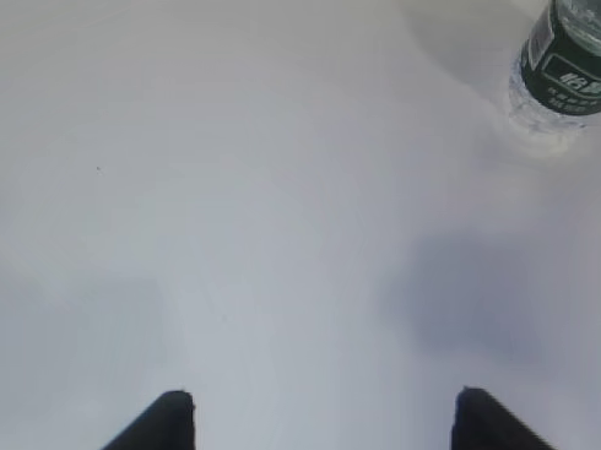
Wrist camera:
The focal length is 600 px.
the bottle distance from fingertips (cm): 24.0
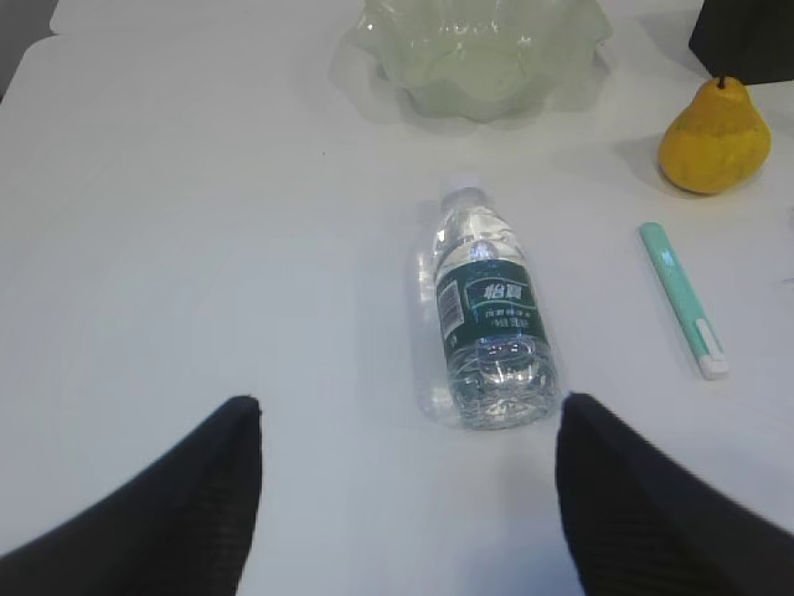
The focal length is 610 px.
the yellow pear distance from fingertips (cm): 39.9
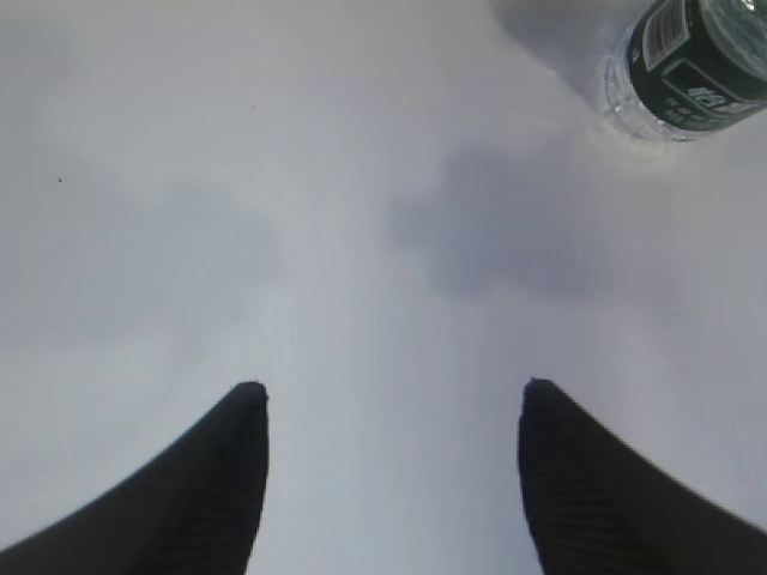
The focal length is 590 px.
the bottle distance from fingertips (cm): 17.0
